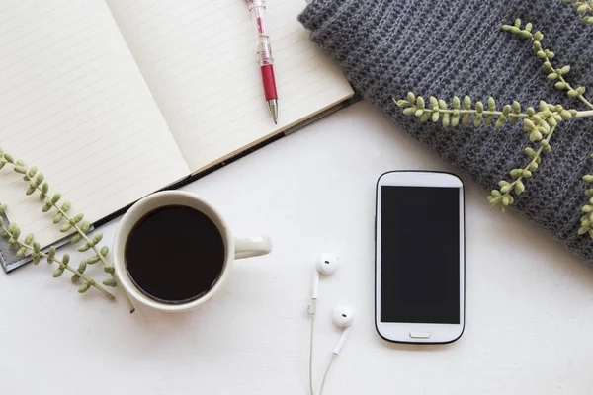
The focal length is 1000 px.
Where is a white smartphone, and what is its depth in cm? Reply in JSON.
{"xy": [420, 258], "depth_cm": 79.8}
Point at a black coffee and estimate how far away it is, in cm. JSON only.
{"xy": [175, 254], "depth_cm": 75.0}
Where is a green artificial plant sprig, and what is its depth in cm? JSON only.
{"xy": [498, 119], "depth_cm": 72.2}
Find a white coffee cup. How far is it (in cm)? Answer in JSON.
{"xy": [201, 206], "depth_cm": 73.7}
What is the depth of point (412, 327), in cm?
79.1
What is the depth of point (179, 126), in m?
0.791
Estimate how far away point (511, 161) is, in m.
0.772
